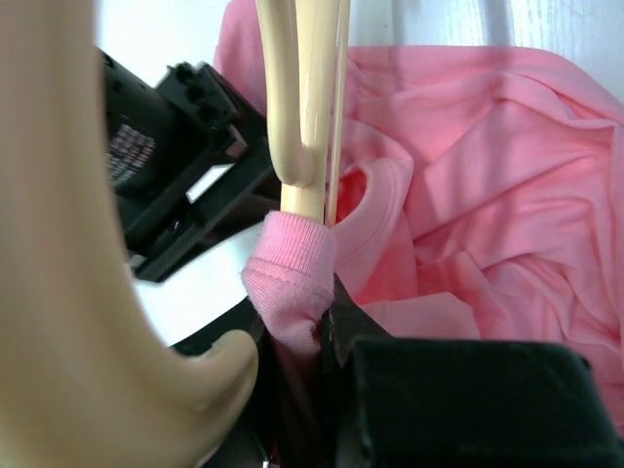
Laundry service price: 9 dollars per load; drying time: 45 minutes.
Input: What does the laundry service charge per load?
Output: The laundry service charges 9 dollars per load.
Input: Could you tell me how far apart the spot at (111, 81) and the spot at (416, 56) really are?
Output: 16.3 cm.
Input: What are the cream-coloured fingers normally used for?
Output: Gripping and picking things up
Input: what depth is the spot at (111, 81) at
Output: 15.2 cm.
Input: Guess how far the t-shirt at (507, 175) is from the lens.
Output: 21.5 cm.
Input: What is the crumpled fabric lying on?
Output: A pale, whitish surface
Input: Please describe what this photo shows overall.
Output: A crumpled pink cloth lies on a pale surface, and cream-coloured gripper fingers reach in and hold part of it. Black mechanical parts can be seen on the left and along the bottom.
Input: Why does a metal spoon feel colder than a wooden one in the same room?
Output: Metal conducts heat away from your hand faster than wood does.
